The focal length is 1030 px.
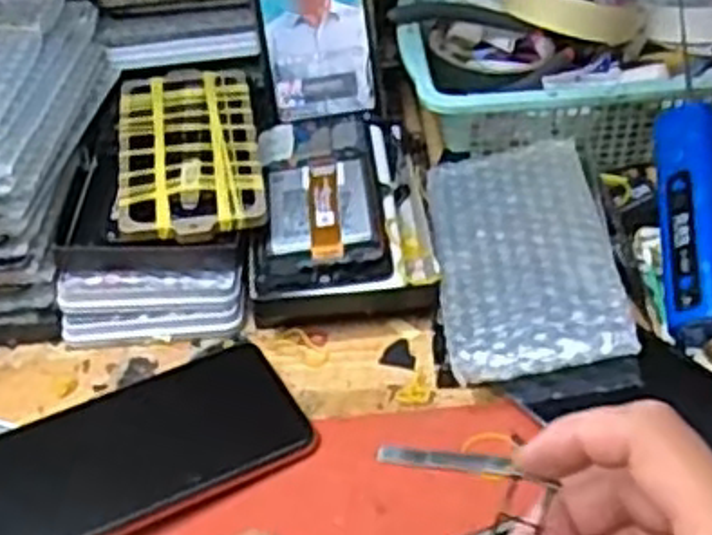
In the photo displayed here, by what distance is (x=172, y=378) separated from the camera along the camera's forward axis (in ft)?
1.696

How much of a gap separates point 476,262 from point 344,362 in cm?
8.8

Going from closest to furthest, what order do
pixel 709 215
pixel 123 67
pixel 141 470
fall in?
pixel 141 470, pixel 709 215, pixel 123 67

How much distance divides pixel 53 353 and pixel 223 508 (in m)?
0.158

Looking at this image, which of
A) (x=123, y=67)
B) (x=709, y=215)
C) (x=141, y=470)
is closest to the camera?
(x=141, y=470)

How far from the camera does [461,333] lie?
513 millimetres

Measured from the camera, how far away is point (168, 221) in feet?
1.775

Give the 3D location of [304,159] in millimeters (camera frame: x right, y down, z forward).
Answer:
(-31, -65, 619)

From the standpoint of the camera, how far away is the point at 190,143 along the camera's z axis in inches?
23.46

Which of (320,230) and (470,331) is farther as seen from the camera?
(320,230)

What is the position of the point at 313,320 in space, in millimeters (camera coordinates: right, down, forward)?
(-23, 29, 565)

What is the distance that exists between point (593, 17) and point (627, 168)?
100 mm

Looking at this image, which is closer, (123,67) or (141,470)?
(141,470)

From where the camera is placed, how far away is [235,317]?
22.04 inches

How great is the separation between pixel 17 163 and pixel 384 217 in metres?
0.199

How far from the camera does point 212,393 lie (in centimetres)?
51.0

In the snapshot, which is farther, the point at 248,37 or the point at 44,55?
the point at 248,37

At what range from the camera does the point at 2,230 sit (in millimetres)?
519

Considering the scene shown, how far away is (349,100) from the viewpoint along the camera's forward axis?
65.9cm

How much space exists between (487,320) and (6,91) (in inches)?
10.89

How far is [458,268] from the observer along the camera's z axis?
1.798 feet

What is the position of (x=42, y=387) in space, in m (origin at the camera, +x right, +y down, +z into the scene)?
(-0.166, 0.064, 0.546)

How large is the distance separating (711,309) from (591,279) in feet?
0.190
